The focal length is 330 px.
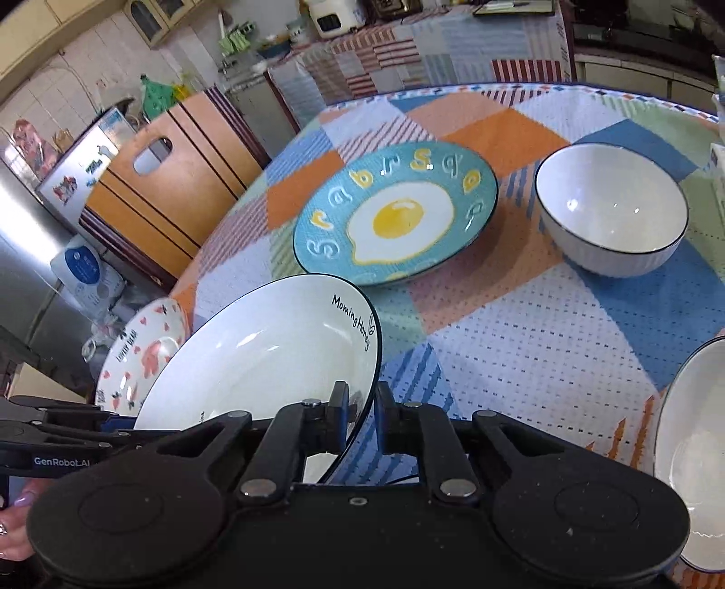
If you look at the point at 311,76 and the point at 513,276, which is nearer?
the point at 513,276

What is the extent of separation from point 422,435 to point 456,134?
0.398 m

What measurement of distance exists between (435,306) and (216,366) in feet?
0.538

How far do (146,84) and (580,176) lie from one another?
2.567 meters

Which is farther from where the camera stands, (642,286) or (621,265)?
(642,286)

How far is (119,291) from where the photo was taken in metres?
1.366

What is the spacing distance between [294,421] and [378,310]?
190 millimetres

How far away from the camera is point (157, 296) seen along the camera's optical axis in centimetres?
127.6

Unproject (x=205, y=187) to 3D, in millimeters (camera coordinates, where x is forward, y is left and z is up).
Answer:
(631, 322, 270)

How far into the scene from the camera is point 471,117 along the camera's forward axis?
1.232 ft

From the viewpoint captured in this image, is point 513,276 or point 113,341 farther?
point 113,341

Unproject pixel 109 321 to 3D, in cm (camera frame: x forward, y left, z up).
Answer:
(129.3, 117.7, -3.0)

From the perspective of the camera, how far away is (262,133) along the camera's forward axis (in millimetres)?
1715

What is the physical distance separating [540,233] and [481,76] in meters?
1.092

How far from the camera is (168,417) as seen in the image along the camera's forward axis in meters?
0.195

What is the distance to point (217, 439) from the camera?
0.244ft

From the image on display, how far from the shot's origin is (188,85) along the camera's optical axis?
1.763 m

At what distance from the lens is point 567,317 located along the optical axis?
19.9 centimetres

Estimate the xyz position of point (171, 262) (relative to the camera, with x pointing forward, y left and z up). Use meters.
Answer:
(0.604, 0.375, 0.105)

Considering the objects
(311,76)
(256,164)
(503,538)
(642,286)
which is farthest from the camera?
(311,76)

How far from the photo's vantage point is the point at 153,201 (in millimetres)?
561

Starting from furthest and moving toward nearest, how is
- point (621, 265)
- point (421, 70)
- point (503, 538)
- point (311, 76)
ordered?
point (311, 76), point (421, 70), point (621, 265), point (503, 538)
